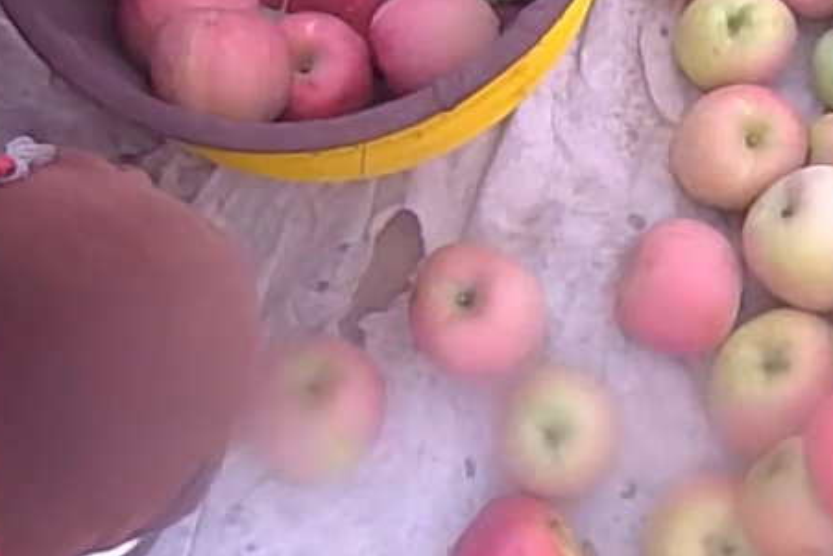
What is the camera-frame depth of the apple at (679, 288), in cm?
65.9
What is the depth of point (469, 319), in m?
0.62
